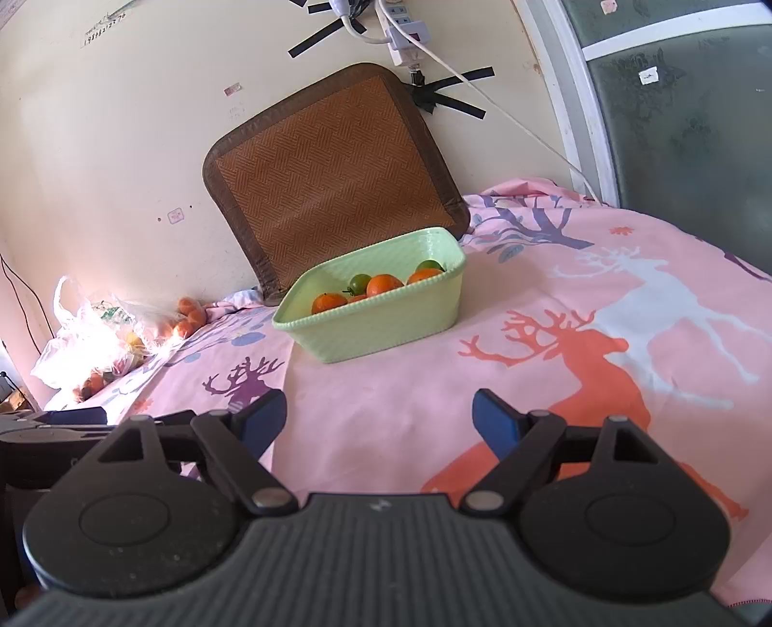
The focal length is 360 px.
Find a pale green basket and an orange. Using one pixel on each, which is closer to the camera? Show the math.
Pale green basket: at (419, 310), depth ≈ 26.8 cm
Orange: at (379, 279), depth ≈ 31.2 cm
Comparison: 26.8 < 31.2
Closer: pale green basket
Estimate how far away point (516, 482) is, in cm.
6.1
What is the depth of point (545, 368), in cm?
20.6
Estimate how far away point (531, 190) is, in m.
0.551
